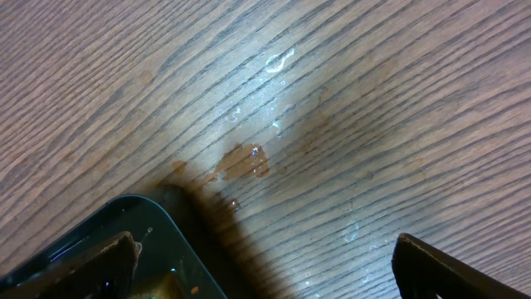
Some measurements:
the small brown stain at 242,163 left-right offset = Left by 1.4 cm
end effector to the small brown stain at 242,163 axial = 9.1 cm
